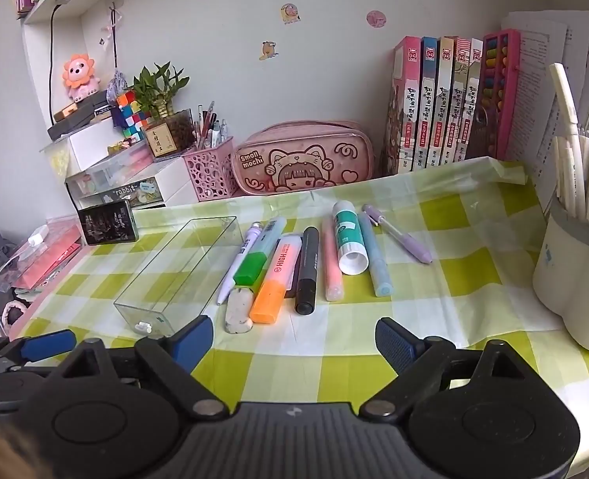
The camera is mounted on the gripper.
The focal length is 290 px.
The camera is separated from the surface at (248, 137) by 48.9 centimeters.
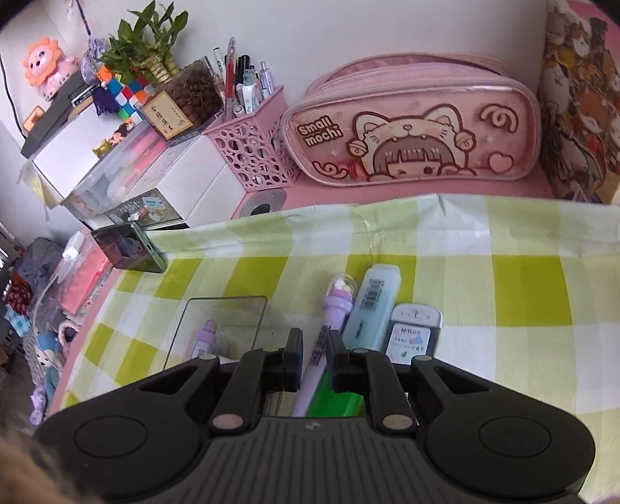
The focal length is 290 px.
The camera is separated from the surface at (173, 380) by 7.4 centimeters.
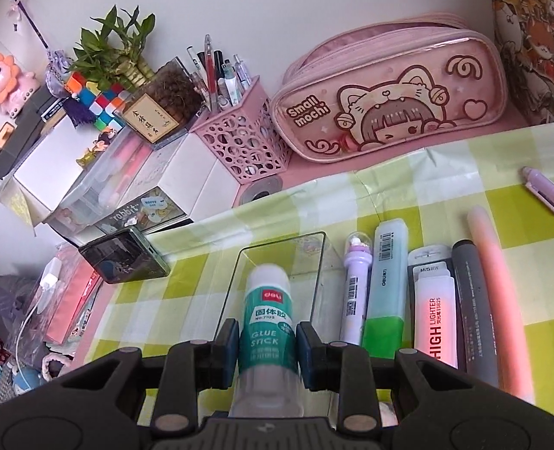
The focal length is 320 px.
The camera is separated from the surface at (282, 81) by 34.3 centimeters.
